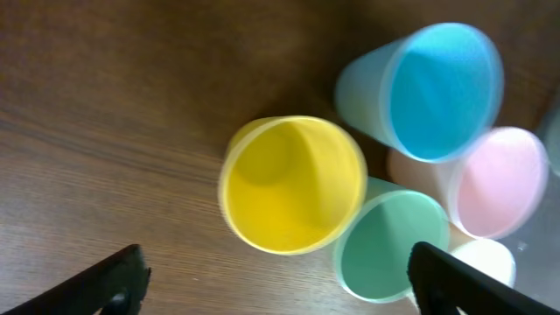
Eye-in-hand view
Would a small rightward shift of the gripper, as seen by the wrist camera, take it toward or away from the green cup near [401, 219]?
toward

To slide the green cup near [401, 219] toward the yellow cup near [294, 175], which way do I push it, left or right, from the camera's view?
left

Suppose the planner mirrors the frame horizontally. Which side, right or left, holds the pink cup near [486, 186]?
left

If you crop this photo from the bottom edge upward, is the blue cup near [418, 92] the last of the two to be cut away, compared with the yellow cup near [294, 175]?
yes

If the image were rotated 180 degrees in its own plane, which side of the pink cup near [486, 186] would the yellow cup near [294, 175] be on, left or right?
right

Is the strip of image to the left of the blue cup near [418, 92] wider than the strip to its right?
yes

